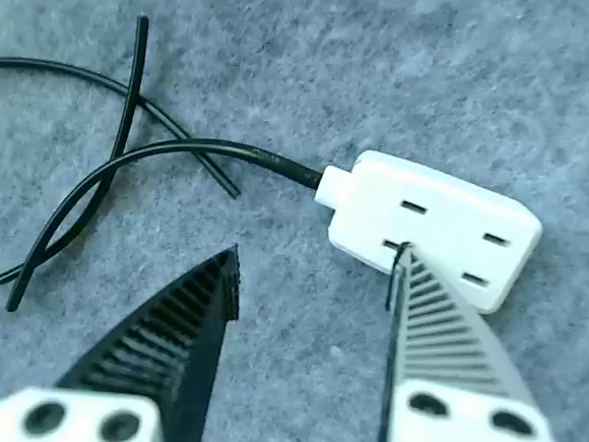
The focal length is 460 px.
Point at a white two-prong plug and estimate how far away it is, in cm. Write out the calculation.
Pixel: (477, 236)
Edge pixels: (320, 183), (522, 266)
Size in the image = √((522 - 320)² + (266 - 183)²) = 218 px
True size ≈ 5.7 cm
Distance from the camera = focal length · true size / size in the image = 460 · 5.7 / 218 = 12.0 cm
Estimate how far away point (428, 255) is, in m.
0.124
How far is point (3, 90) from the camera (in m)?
0.149
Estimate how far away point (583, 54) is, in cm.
12.0
